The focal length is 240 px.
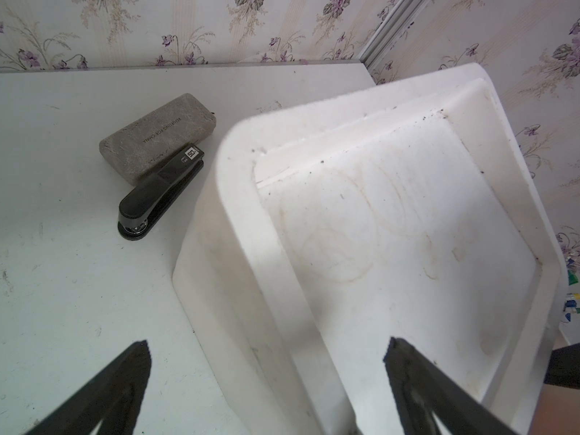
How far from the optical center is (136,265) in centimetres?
29.6

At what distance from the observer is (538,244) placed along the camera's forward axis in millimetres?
246

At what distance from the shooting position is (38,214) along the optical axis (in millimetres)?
266

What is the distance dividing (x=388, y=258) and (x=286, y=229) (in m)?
0.071

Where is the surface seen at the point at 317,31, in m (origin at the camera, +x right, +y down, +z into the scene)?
(0.062, -0.412, 0.580)

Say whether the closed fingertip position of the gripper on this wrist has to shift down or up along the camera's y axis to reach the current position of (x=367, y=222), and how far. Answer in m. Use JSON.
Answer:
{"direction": "up", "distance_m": 0.047}

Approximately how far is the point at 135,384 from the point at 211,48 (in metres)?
0.537

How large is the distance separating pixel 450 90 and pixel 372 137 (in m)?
0.087

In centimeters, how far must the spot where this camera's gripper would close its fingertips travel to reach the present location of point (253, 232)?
4.5

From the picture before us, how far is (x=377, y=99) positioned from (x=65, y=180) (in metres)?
0.368

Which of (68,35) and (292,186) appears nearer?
(292,186)

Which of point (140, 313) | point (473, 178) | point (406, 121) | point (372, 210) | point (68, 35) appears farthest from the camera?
point (68, 35)

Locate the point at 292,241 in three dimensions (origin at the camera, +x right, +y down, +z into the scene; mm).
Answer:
(1, 12, 136)

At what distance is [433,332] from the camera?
0.161 meters

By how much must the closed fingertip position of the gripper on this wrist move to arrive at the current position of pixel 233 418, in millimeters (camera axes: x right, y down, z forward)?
(-62, 178, 198)

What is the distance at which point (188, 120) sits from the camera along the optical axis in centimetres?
36.1

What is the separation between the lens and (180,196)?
0.352m

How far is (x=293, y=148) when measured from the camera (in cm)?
11.1

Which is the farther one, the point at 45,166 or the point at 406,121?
the point at 45,166

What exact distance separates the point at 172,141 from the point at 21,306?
9.63 inches

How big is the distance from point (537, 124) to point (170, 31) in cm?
75.2

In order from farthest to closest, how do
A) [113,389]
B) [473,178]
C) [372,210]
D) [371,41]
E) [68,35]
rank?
[371,41] > [68,35] > [473,178] > [372,210] > [113,389]

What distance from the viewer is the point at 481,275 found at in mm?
200

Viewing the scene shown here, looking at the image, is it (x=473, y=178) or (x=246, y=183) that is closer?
(x=246, y=183)

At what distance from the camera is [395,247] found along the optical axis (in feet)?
0.533

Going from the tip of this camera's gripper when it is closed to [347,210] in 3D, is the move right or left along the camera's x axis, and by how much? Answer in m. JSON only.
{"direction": "right", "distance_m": 0.042}

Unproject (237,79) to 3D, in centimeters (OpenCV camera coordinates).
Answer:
(-10.7, -26.0, 48.1)
